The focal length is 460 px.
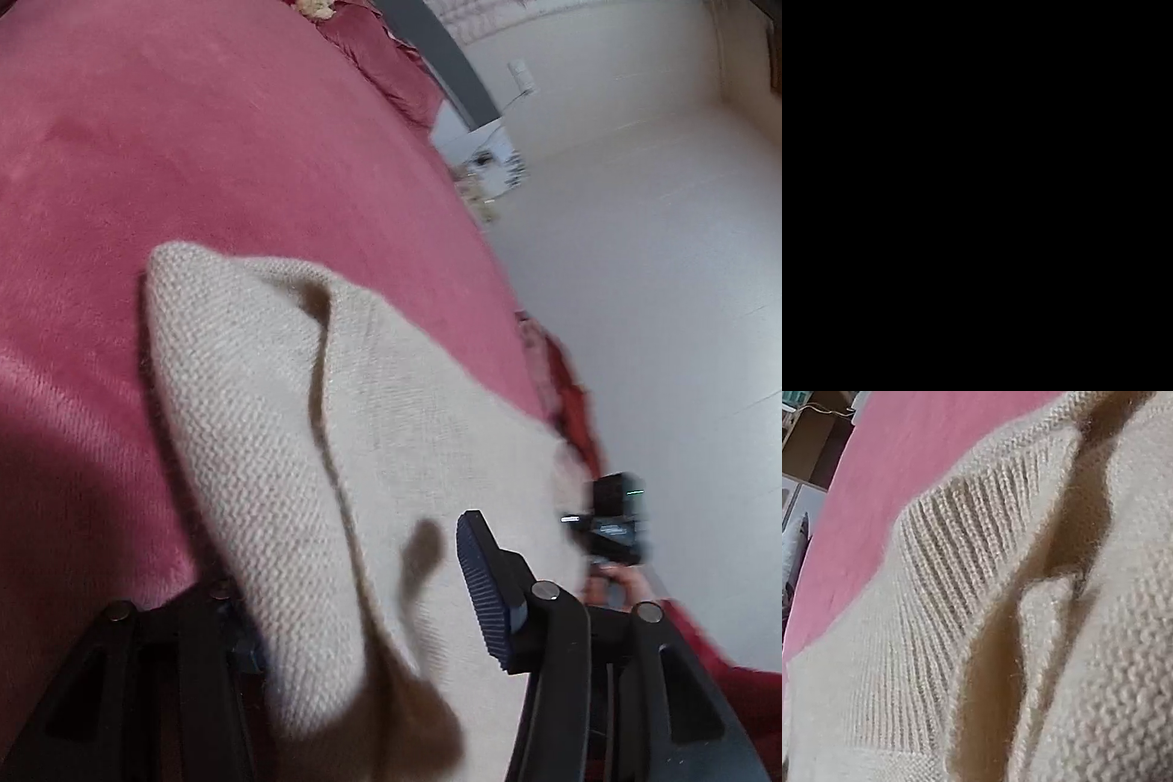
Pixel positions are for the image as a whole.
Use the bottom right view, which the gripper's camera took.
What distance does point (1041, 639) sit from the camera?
0.326 ft

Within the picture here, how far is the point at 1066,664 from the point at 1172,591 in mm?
26

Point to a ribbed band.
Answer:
(956, 525)

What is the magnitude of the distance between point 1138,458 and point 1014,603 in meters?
0.046

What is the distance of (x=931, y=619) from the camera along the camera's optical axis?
14.3cm

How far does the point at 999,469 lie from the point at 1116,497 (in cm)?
4.1

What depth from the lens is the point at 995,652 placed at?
11.2 cm

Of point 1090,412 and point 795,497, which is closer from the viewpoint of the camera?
point 1090,412

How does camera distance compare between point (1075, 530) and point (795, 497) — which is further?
point (795, 497)

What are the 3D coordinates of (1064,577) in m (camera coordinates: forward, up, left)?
(0.107, 0.002, -0.020)

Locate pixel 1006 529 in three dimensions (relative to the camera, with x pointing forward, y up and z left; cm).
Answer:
(13.0, 1.6, -0.8)

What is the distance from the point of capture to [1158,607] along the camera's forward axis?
0.232ft

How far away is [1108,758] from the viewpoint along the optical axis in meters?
0.068

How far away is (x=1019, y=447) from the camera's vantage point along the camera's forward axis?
134 mm

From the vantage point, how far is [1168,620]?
6.9cm

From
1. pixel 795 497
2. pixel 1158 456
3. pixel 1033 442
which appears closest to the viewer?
pixel 1158 456

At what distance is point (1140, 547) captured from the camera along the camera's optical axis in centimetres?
7.9

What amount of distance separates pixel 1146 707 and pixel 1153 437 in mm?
66
